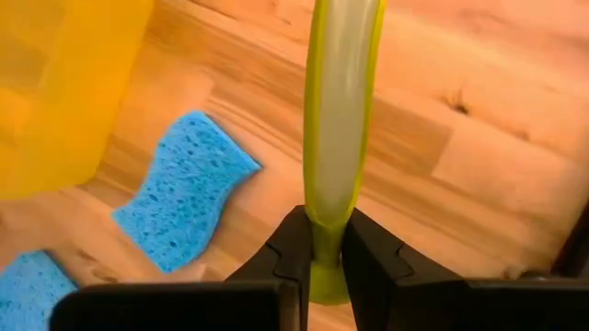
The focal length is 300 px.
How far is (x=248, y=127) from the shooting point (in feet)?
0.724

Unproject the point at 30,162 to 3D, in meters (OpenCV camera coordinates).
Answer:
(-0.173, -0.001, 0.190)

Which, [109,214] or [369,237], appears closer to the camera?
[369,237]

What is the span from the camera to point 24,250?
253 millimetres

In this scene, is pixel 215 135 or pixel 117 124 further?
pixel 117 124

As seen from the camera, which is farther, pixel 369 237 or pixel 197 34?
pixel 197 34

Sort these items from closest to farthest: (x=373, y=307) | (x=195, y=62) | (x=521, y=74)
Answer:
(x=373, y=307)
(x=521, y=74)
(x=195, y=62)

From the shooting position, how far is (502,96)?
0.193 metres

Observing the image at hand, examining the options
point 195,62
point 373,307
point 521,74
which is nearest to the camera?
point 373,307

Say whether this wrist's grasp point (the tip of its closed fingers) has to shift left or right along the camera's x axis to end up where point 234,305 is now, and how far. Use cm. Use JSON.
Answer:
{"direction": "left", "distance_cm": 1.9}

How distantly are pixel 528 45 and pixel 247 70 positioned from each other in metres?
0.188

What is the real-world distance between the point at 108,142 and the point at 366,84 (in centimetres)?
23.4

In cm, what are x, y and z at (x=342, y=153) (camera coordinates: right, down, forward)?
(1.2, -0.3, 8.6)

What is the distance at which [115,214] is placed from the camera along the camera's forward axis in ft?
0.723

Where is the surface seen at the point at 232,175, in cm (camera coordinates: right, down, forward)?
(-4.7, 0.7, 20.7)

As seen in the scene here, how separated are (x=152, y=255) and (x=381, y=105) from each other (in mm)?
195

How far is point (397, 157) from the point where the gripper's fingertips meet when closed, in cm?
11.2

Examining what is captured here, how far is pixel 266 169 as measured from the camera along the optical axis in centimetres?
21.8

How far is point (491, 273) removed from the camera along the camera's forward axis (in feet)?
0.629

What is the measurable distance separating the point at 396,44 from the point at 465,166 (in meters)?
0.094

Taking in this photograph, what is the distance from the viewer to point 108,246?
0.239 m

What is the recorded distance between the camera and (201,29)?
0.229m

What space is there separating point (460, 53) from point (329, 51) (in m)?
0.155

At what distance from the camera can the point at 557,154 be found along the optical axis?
0.186m

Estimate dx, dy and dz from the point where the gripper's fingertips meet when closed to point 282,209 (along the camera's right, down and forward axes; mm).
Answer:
(-24, 14, 107)

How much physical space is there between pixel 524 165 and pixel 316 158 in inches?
6.80

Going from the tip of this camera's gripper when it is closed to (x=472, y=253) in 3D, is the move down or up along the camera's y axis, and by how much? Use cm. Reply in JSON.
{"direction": "down", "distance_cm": 4.0}
